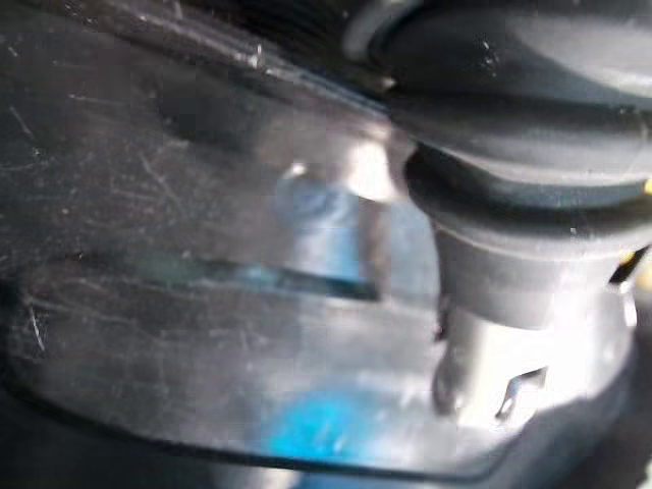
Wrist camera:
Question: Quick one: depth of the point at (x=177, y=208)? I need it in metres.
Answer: 0.122 metres

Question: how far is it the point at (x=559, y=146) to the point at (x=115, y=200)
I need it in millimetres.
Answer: 142 millimetres

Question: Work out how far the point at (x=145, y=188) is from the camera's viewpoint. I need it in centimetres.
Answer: 11.9 centimetres

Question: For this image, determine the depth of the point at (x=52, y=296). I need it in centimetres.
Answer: 11.5 centimetres

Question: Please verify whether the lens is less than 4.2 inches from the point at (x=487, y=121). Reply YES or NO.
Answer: YES

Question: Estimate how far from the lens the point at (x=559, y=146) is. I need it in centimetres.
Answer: 4.8 centimetres

